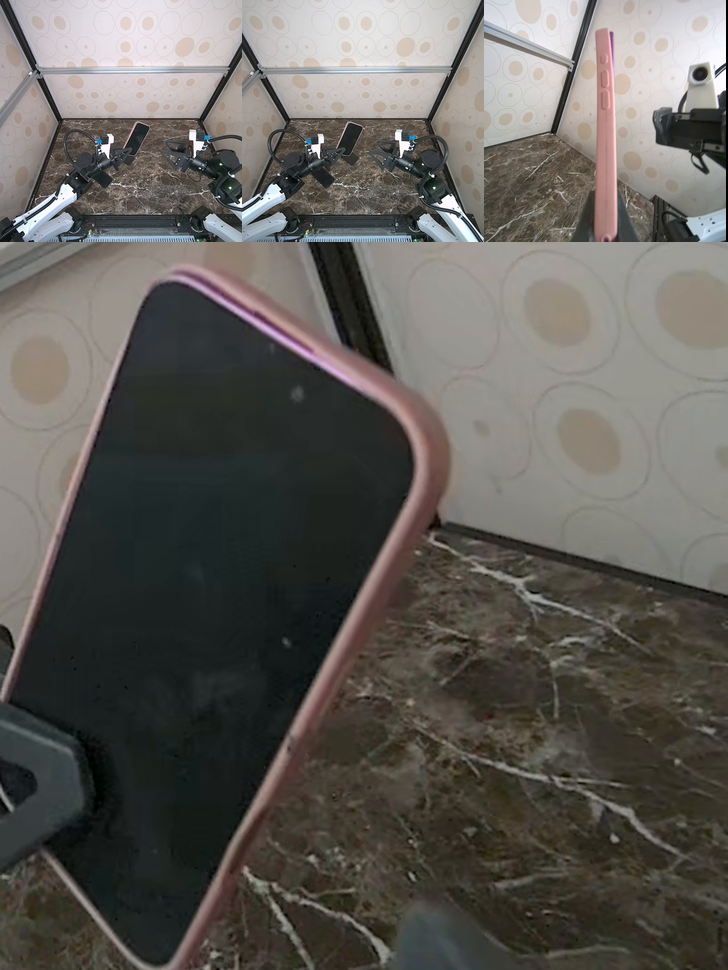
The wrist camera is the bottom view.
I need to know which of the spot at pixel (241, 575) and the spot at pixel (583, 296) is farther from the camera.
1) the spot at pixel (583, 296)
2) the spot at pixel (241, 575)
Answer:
1
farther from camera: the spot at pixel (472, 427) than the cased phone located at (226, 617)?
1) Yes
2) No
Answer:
1
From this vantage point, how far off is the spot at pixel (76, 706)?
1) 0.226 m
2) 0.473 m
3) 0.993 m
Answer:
1
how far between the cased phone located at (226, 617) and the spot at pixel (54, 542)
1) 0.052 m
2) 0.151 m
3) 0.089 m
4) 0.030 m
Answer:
1
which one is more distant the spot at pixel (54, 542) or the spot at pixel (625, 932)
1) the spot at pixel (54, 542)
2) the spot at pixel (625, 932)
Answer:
2
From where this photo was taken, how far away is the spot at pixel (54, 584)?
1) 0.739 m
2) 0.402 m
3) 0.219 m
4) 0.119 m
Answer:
3
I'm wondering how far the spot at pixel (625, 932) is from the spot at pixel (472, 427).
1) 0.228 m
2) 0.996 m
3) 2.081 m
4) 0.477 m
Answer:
4
